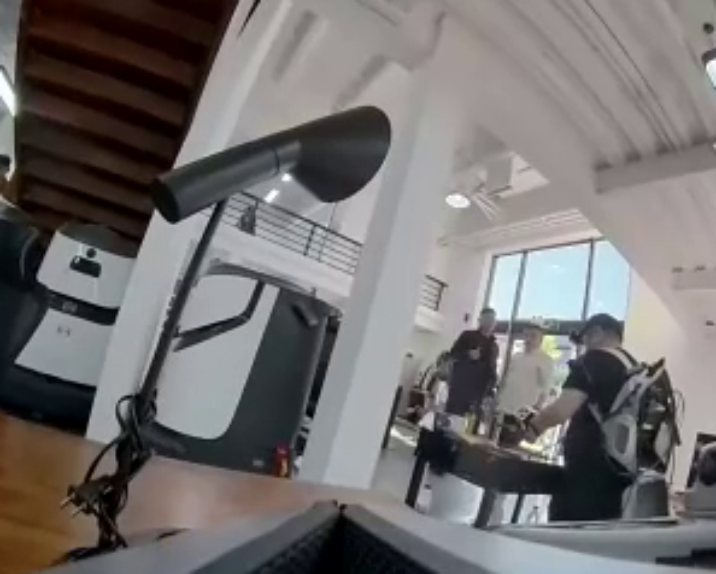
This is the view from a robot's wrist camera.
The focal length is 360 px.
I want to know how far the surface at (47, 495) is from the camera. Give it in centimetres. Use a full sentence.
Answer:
The surface at (47, 495) is at a depth of 33.7 centimetres.
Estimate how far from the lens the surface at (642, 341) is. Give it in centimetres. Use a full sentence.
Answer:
The distance from the camera to the surface at (642, 341) is 490.4 centimetres.
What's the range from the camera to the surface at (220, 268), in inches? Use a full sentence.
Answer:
Relative to the camera, the surface at (220, 268) sits at a depth of 63.8 inches.
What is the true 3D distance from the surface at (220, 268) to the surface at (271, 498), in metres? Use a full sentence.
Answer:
The 3D distance between the surface at (220, 268) and the surface at (271, 498) comes to 1.212 metres.
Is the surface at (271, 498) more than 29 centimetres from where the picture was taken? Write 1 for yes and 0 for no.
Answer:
1
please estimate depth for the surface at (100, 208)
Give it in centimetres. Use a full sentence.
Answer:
The surface at (100, 208) appears at a camera distance of 260.6 centimetres.
